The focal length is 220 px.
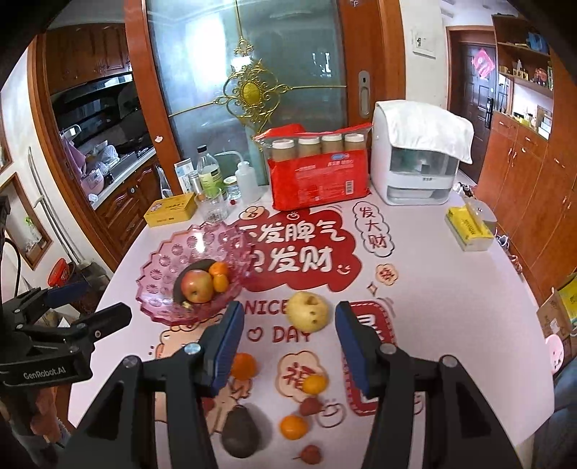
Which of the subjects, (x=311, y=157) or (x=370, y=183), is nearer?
(x=311, y=157)

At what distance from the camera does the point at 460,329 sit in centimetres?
30.9

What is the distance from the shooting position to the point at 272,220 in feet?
1.971

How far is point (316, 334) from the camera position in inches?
14.13

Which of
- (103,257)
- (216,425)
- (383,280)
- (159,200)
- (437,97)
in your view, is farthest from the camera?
(103,257)

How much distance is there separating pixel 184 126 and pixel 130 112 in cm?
179.5

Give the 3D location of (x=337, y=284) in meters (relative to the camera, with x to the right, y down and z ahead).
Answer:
(0.095, 0.071, 0.431)

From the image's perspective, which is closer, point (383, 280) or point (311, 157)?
point (383, 280)

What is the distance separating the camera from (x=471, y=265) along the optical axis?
405 millimetres

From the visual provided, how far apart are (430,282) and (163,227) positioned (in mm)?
782

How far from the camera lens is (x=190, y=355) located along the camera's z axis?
0.071m

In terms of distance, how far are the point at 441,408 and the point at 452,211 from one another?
0.612 m

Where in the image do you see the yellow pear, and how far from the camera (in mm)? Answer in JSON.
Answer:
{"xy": [308, 310], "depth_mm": 332}

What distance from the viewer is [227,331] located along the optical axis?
0.300 ft

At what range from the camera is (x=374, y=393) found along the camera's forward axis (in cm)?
6.3

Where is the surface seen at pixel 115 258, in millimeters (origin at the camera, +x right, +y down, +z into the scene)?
(-1130, 65, 1110)

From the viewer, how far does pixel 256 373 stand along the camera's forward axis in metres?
0.319

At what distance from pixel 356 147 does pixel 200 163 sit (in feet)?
1.552

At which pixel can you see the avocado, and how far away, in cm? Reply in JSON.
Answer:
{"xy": [241, 431], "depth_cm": 20.9}
